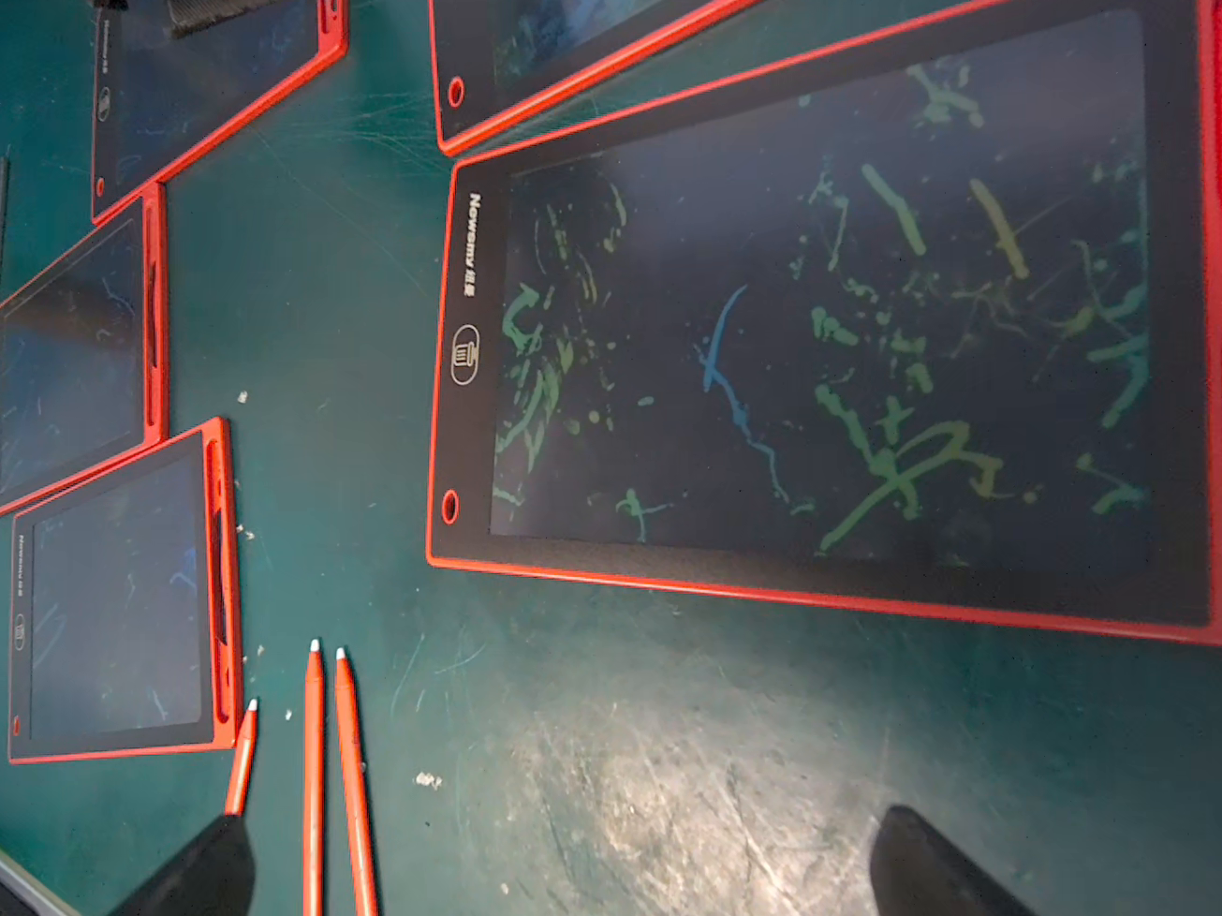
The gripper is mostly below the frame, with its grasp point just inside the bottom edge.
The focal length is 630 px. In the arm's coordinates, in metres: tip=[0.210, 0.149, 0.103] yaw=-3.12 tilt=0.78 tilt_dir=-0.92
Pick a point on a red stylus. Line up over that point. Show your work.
Red stylus: pixel (313, 680)
Spot straight below the gripper: (724, 738)
Offset right in the image ≈ -0.168 m
Offset up in the image ≈ 0.004 m
Image right, in the arm's axes = (cos(yaw), sin(yaw)) = (cos(-3.12), sin(-3.12)) = (-1.000, -0.022)
Image up, in the arm's axes = (-sin(yaw), cos(yaw)) = (0.022, -1.000)
Move = offset right · image right + offset up · image up = -0.168 · (-1.000, -0.022) + 0.004 · (0.022, -1.000) = (0.168, 0.000) m
Goal = tip + move = (0.210, 0.149) + (0.168, 0.000) = (0.378, 0.149) m
Distance to move = √(0.168² + 0.000²) = 0.168 m
Lined up before the move (within 0.02 m)? 0.168 ≥ 0.02, so no
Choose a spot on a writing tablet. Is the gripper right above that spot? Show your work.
Writing tablet: pixel (125, 606)
Spot straight below the gripper: (724, 738)
Offset right in the image ≈ -0.319 m
Offset up in the image ≈ 0.030 m
Image right, in the arm's axes = (cos(yaw), sin(yaw)) = (cos(-3.12), sin(-3.12)) = (-1.000, -0.022)
Image up, in the arm's axes = (-sin(yaw), cos(yaw)) = (0.022, -1.000)
Move = offset right · image right + offset up · image up = -0.319 · (-1.000, -0.022) + 0.030 · (0.022, -1.000) = (0.320, -0.023) m
Goal = tip + move = (0.210, 0.149) + (0.320, -0.023) = (0.530, 0.126) m
Distance to move = √(0.320² + (-0.023)²) = 0.321 m
Lined up (within 0.02 m)? 0.321 ≥ 0.02, so no
